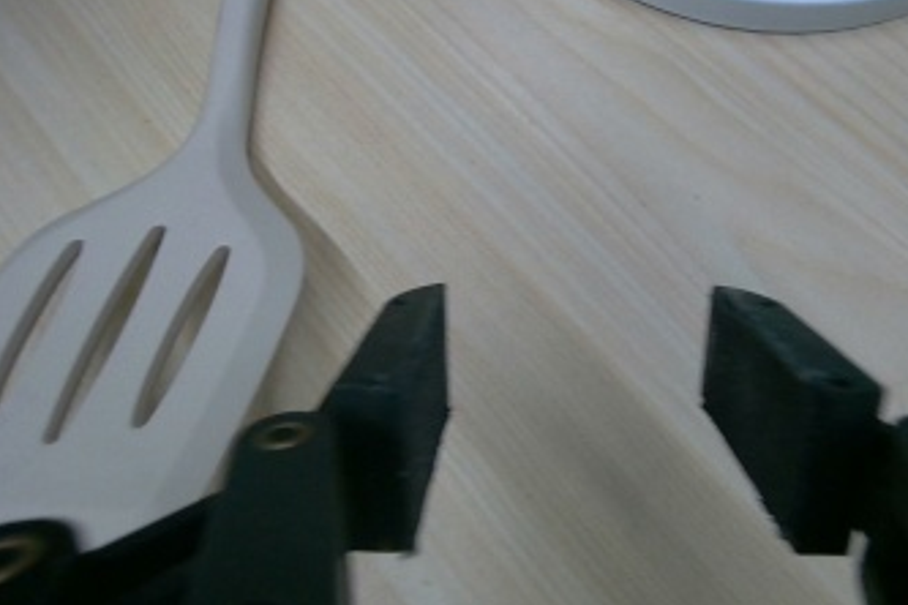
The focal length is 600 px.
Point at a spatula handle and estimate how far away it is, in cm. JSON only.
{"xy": [227, 110], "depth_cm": 18.0}
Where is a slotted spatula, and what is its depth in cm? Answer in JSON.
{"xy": [99, 459], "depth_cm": 12.0}
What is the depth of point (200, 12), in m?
0.195
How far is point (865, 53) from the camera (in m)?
0.187
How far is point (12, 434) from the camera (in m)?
0.123
